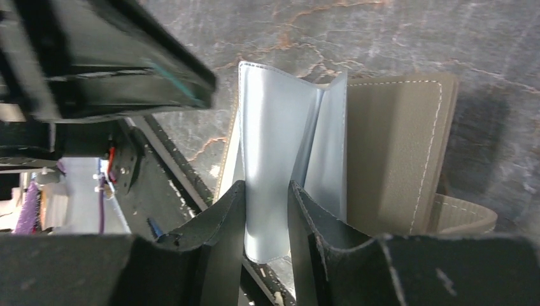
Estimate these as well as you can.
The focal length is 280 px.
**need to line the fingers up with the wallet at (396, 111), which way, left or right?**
right

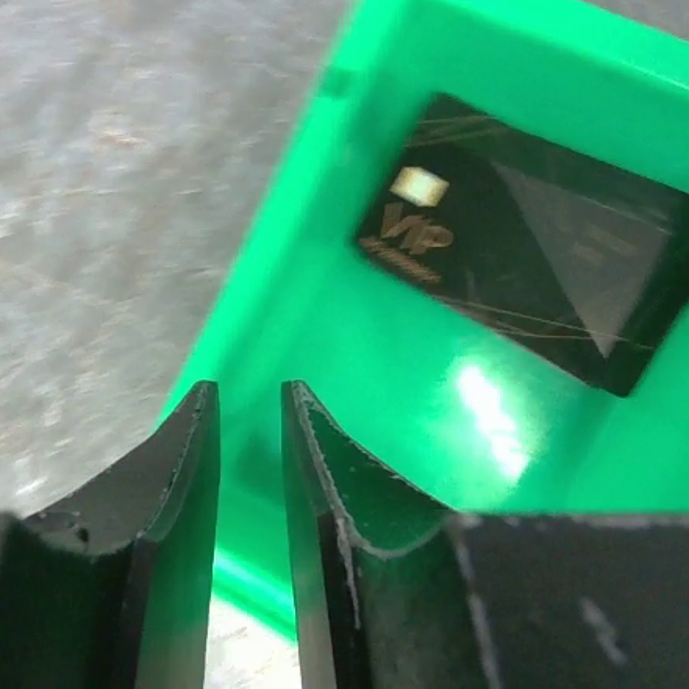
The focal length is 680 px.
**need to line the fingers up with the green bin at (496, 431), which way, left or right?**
right

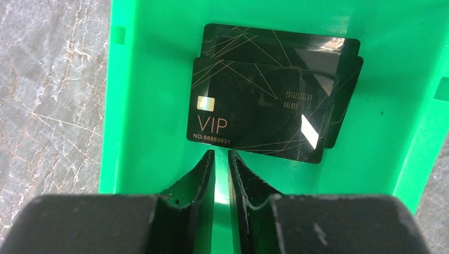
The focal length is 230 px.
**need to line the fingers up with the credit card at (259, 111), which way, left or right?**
right

